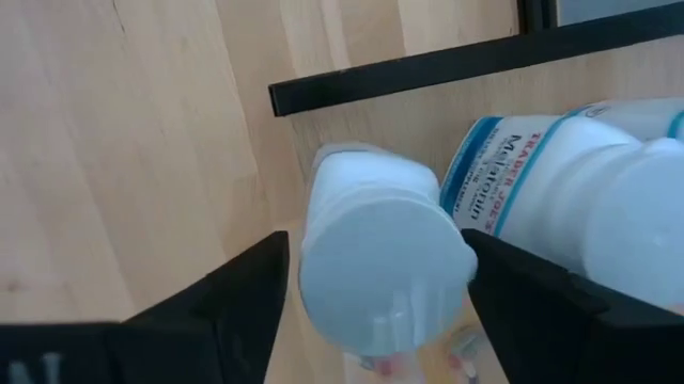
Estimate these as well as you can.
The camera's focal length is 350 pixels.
To land the fingertips on the white bottle seen at (559, 185), translate the gripper 4.5 centimeters right, 2.6 centimeters up and 1.2 centimeters back.
